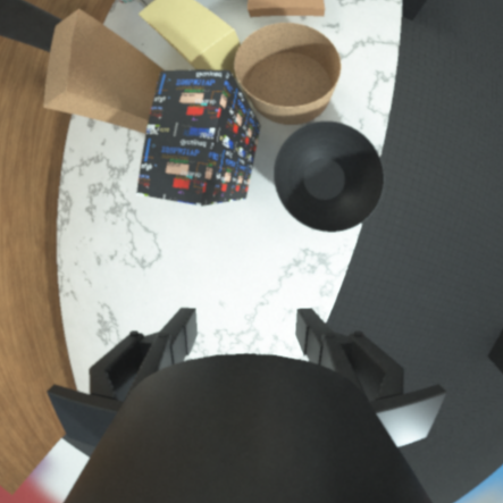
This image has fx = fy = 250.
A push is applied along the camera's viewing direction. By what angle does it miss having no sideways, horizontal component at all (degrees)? 17°.
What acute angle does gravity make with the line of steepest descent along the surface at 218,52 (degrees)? 0°.
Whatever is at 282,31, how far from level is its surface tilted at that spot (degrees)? 89°.
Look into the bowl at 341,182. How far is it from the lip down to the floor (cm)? 5.8 cm.
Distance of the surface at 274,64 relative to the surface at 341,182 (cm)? 18.4 cm.
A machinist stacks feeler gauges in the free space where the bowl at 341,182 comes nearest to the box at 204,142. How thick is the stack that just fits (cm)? 3.3 cm.
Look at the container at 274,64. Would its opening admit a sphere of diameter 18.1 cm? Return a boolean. False
